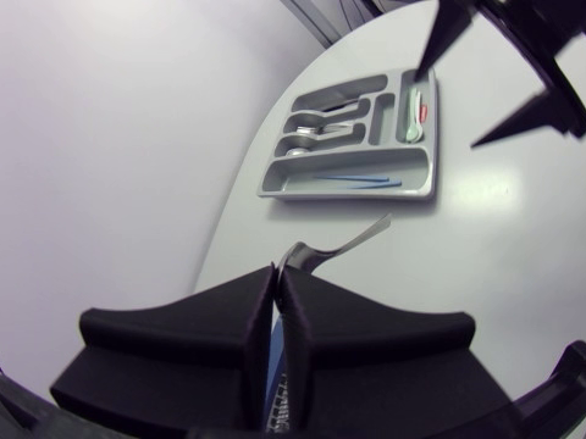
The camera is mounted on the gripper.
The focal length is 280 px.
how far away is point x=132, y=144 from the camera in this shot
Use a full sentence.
Point x=132, y=144 appears at a camera distance of 23.1in.

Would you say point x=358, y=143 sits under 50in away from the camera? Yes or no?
Yes.

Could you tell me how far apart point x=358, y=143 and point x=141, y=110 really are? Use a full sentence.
Point x=358, y=143 and point x=141, y=110 are 21.2in apart.

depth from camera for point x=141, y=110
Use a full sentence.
The camera depth at point x=141, y=110 is 23.3in.

